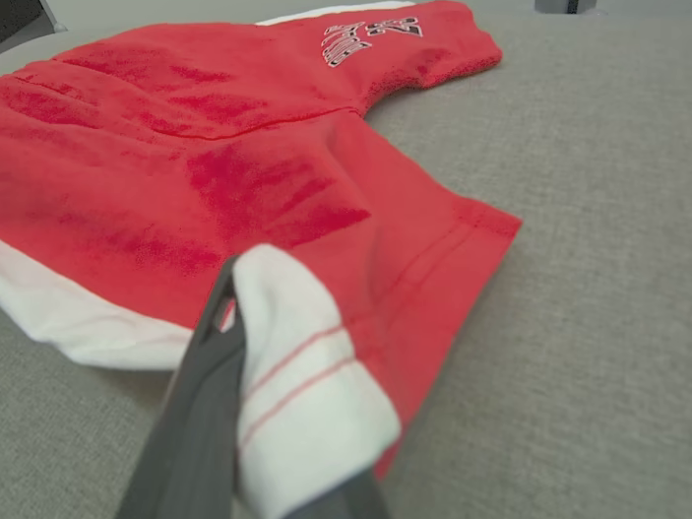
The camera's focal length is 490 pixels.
> distance from camera to the spot at pixel (x=488, y=63)?
A. 13.9 cm B. 6.9 cm C. 3.4 cm D. 27.9 cm
D
> Which is further into the scene, the spot at pixel (x=505, y=504) or the spot at pixel (x=569, y=60)?
A. the spot at pixel (x=569, y=60) B. the spot at pixel (x=505, y=504)
A
> What's the camera depth reading for the spot at pixel (x=11, y=512)?
A. 1.9 cm B. 3.7 cm C. 14.9 cm D. 7.5 cm
C
> depth of the spot at pixel (x=585, y=272)
A. 17.8 cm B. 29.1 cm
A
> When you look at this photo, can you tell me which of the two, the spot at pixel (x=675, y=438) or the spot at pixel (x=675, y=79), is positioned farther away from the camera that took it?
A. the spot at pixel (x=675, y=438) B. the spot at pixel (x=675, y=79)
B
> Say how far the spot at pixel (x=675, y=79) is from the spot at pixel (x=569, y=60).
A. 10.2 cm B. 5.1 cm
B
